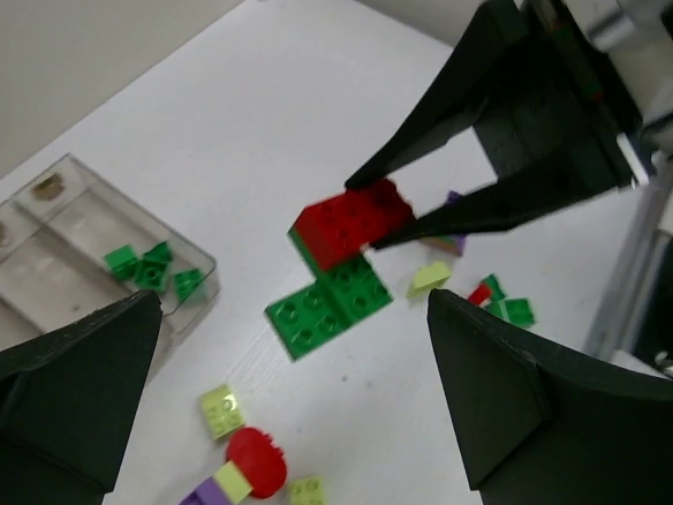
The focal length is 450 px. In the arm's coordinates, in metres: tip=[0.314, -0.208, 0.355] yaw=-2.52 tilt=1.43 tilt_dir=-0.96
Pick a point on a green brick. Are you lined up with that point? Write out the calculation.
Green brick: pixel (305, 318)
Going straight down, the gripper lands at: (286, 444)
Error right in the picture ≈ 0.008 m
Error up in the picture ≈ 0.027 m
Picture right, in the arm's axes = (cos(yaw), sin(yaw)) = (cos(-2.52), sin(-2.52)) = (-0.813, -0.582)
Picture up, in the arm's axes = (-sin(yaw), cos(yaw)) = (0.582, -0.813)
Move = error right · picture right + error up · picture up = 0.008 · (-0.813, -0.582) + 0.027 · (0.582, -0.813) = (0.009, -0.027) m
New position = tip + move = (0.314, -0.208) + (0.009, -0.027) = (0.323, -0.235) m
Distance to move = √(0.009² + (-0.027)²) = 0.028 m
Lined up (within 0.02 m)? 0.028 ≥ 0.02, so no
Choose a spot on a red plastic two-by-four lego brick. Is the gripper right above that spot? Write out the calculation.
Red plastic two-by-four lego brick: pixel (339, 225)
Going straight down, the gripper lands at: (286, 444)
Error right in the picture ≈ 0.025 m
Error up in the picture ≈ 0.069 m
Picture right, in the arm's axes = (cos(yaw), sin(yaw)) = (cos(-2.52), sin(-2.52)) = (-0.813, -0.582)
Picture up, in the arm's axes = (-sin(yaw), cos(yaw)) = (0.582, -0.813)
Move = error right · picture right + error up · picture up = 0.025 · (-0.813, -0.582) + 0.069 · (0.582, -0.813) = (0.020, -0.071) m
New position = tip + move = (0.314, -0.208) + (0.020, -0.071) = (0.334, -0.279) m
Distance to move = √(0.020² + (-0.071)²) = 0.074 m
Lined up (within 0.02 m)? 0.074 ≥ 0.02, so no
